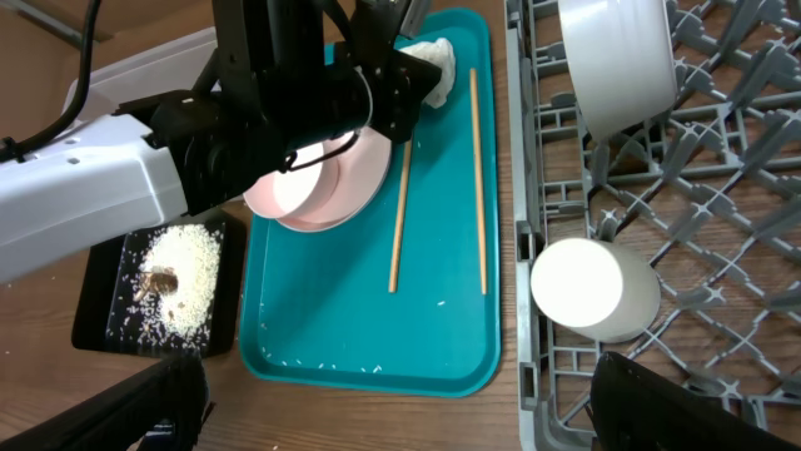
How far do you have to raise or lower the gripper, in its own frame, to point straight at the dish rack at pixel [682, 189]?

Down by 39mm.

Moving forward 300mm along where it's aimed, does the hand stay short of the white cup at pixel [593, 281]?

No.

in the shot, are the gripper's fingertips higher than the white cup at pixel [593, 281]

No.

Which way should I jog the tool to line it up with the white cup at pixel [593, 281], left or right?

Right.

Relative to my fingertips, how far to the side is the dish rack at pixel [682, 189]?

Right by 229mm.

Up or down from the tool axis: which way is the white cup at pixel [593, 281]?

Down.

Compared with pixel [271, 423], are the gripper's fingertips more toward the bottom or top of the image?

Top.

